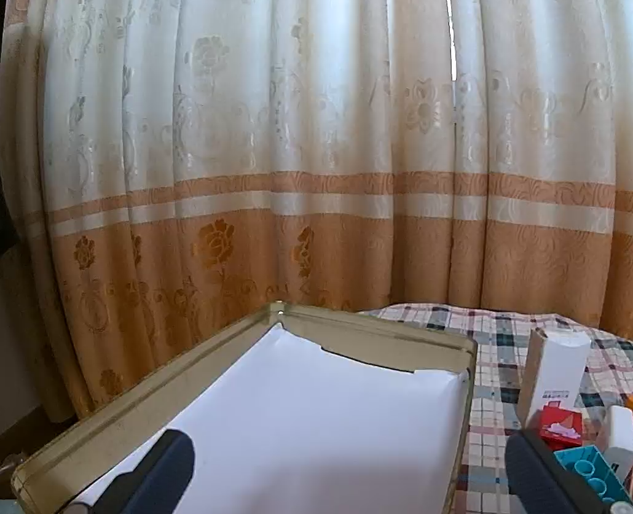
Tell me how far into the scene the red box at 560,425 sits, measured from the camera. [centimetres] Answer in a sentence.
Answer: It's about 19.2 cm away.
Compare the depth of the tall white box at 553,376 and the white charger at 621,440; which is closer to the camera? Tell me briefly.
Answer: Looks like the white charger.
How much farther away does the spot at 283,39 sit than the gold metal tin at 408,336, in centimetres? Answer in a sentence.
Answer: The gap is 19.0 cm.
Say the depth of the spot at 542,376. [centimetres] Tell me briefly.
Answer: Roughly 22.5 cm.
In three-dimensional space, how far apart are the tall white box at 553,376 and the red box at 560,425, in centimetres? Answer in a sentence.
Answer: That's roughly 4.1 cm.
